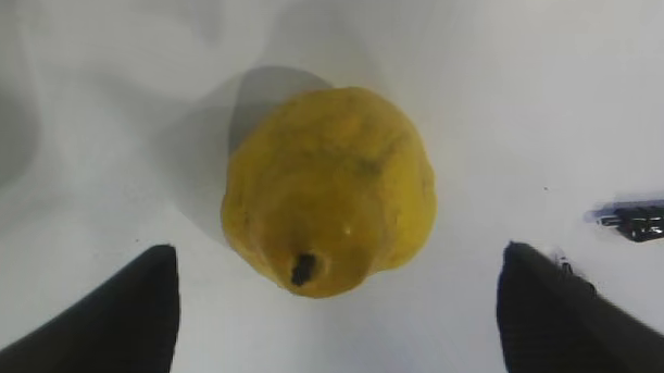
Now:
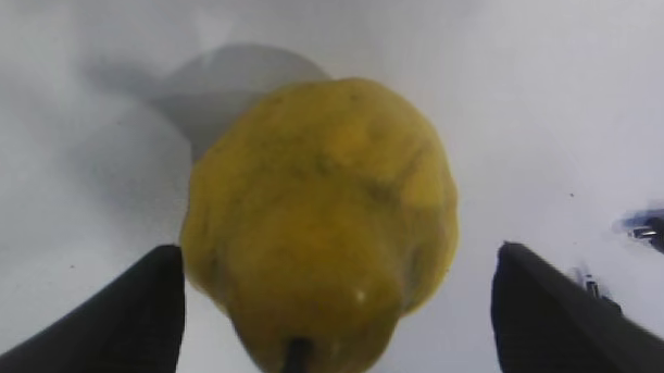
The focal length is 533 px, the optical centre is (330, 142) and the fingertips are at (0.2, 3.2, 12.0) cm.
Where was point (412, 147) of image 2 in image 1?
[392, 135]
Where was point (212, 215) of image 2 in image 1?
[245, 187]
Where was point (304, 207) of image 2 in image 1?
[310, 173]
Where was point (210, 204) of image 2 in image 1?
[243, 180]
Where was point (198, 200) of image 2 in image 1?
[235, 178]
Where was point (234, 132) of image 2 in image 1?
[260, 128]
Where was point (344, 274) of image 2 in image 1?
[337, 213]
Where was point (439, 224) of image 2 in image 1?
[415, 194]
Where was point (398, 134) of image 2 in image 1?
[382, 125]
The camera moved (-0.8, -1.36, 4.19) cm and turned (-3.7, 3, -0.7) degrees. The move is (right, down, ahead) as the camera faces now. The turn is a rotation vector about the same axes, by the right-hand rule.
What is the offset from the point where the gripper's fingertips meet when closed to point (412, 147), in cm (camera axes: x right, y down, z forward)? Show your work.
Match in image 1: (392, 135)
Lens distortion: small
With the camera's turn undone = (392, 135) rotated by (3.7, -3, 0.7) degrees = (364, 101)
Parallax in x = 364 - 412 = -48 px
Pixels from centre = 364 - 330 = 34 px
Depth = (focal length * move right - pixels from centre * move ahead) / parallax = (533 * (-0.8) - 34 * 4.19) / (-48) = (-426.4 - 142.46) / (-48) = -568.86 / (-48) = 11.9 cm
Right of the camera = (x - centre x) * depth / focal length = (412 - 330) * 11.9 / 533 = 1.8 cm
Down from the camera = (y - centre y) * depth / focal length = (147 - 142) * 11.9 / 533 = 0.1 cm
From the fingertips = (right, down, depth) - fingertips = (1.8, 0.1, 11.9) - (0.2, 3.2, 12.0) = (1.6, -3.1, -0.1) cm
Is that point where the fingertips would close? no
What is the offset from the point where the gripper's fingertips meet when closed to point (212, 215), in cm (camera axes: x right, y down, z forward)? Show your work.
Match in image 1: (245, 187)
Lens distortion: small
With the camera's turn undone = (245, 187) rotated by (3.7, -3, 0.7) degrees = (216, 152)
Parallax in y = 152 - 215 = -63 px
Pixels from centre = 152 - 142 = 10 px
Depth = (focal length * move down - pixels from centre * move ahead) / parallax = (533 * (-1.36) - 10 * 4.19) / (-63) = (-724.88 - 41.9) / (-63) = -766.78 / (-63) = 12.2 cm
Right of the camera = (x - centre x) * depth / focal length = (212 - 330) * 12.2 / 533 = -2.7 cm
Down from the camera = (y - centre y) * depth / focal length = (215 - 142) * 12.2 / 533 = 1.7 cm
From the fingertips = (right, down, depth) - fingertips = (-2.7, 1.7, 12.2) - (0.2, 3.2, 12.0) = (-2.9, -1.5, 0.2) cm
Is that point where the fingertips would close? maybe
